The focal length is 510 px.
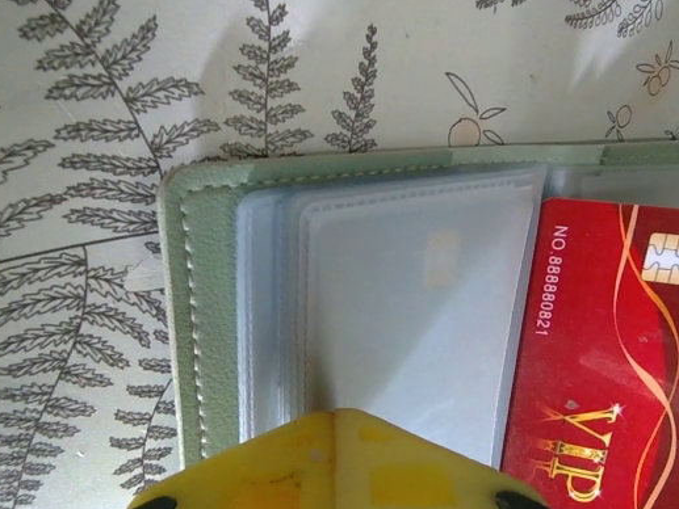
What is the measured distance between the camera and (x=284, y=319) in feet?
0.290

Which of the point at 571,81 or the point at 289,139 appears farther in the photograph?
the point at 571,81

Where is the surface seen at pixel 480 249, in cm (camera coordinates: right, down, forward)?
(2.8, -0.1, 10.4)

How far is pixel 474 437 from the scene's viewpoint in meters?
0.120

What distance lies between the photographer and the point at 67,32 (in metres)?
0.068

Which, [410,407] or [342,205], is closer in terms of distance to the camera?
[342,205]

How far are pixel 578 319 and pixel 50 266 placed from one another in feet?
0.343

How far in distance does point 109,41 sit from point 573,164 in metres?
0.099

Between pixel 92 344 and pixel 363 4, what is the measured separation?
73 millimetres

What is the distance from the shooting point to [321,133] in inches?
3.57

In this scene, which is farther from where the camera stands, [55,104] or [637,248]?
[637,248]

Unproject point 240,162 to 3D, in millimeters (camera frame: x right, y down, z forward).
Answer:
(-16, -15, 84)

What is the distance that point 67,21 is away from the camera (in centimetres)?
6.8

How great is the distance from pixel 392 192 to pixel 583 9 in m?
0.066

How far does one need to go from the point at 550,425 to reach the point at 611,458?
0.014 metres

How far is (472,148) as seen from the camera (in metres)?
0.107

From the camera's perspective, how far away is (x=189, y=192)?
0.266 feet

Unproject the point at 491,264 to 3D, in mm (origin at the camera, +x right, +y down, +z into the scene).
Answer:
(32, 2, 107)

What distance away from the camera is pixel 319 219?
0.083 metres

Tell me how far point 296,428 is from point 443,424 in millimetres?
43

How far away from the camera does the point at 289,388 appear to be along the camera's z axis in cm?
9.1
